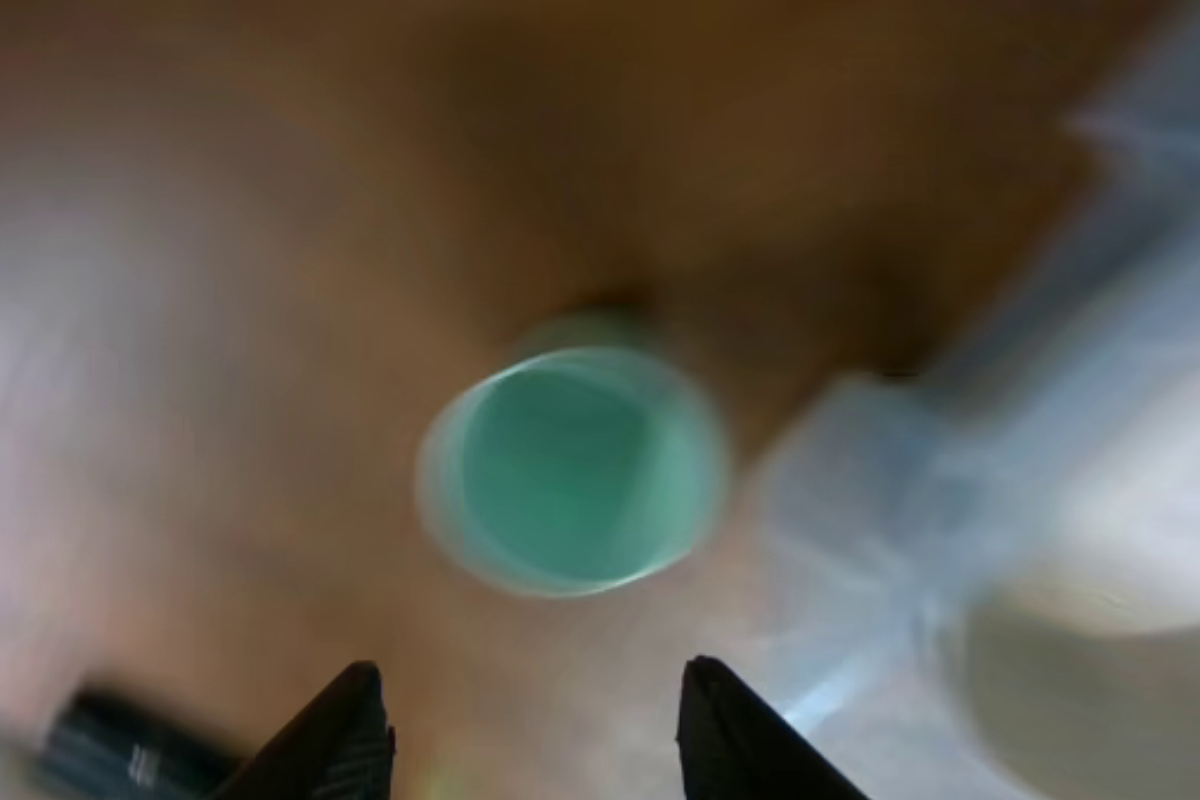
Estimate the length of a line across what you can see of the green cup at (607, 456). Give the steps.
Real size ≈ 12.7 cm
Edge pixels: (438, 541), (709, 406)
Apparent size = √((709 - 438)² + (541 - 406)²) = 303 px
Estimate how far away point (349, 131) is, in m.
0.27
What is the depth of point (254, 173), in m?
0.27
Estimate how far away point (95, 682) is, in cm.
38.7
